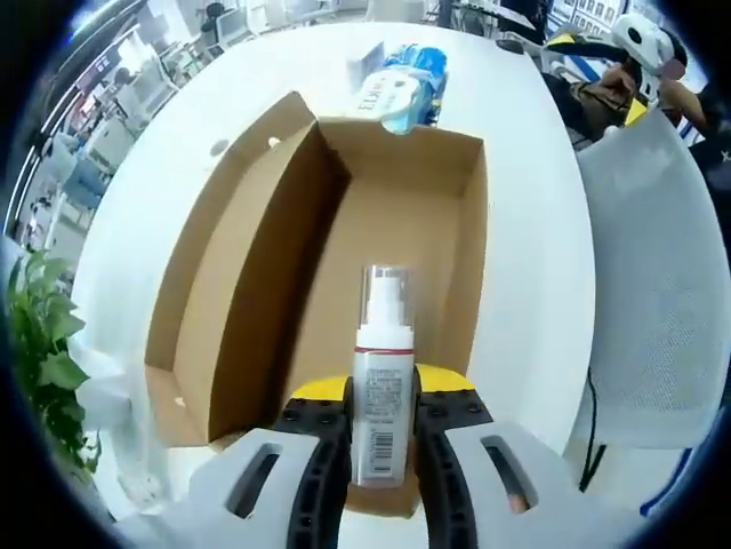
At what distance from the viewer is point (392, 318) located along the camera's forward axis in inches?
4.24

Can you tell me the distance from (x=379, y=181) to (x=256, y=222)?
0.150m

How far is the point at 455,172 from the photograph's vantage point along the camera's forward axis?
8.42 inches

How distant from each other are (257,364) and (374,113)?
0.270 meters

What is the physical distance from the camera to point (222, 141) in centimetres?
32.5

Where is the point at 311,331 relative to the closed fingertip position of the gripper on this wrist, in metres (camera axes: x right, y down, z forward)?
(-0.059, 0.013, 0.095)

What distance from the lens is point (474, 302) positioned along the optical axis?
13.8 cm

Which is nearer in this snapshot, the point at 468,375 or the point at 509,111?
the point at 468,375

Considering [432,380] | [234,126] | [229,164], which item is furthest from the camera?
[234,126]

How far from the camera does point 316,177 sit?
0.220m

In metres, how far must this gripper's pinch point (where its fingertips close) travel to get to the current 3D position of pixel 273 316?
0.111

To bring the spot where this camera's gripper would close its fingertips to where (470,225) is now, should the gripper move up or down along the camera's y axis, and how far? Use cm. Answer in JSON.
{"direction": "up", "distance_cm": 8.3}

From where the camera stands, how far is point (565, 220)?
243 mm

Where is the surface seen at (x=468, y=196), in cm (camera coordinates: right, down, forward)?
(8.9, -6.6, 21.4)

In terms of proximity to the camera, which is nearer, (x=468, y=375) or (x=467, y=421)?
(x=467, y=421)

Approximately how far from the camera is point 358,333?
10.9cm

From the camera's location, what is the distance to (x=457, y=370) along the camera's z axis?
13.4cm

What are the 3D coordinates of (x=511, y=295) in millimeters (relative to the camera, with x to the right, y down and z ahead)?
(139, 32, 221)

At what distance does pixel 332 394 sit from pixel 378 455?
43 mm

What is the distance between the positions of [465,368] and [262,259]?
0.157m

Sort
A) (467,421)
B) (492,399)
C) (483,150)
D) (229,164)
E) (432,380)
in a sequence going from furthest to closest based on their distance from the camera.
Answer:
(229,164) → (492,399) → (483,150) → (432,380) → (467,421)

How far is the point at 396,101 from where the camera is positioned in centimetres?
22.6

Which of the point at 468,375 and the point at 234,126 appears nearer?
the point at 468,375

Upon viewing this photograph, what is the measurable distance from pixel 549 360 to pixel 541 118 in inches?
16.18

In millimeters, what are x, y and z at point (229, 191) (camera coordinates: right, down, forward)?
(-194, -96, 267)

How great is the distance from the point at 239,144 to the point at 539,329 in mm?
412

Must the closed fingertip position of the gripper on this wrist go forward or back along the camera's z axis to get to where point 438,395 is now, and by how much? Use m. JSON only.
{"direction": "back", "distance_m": 0.045}
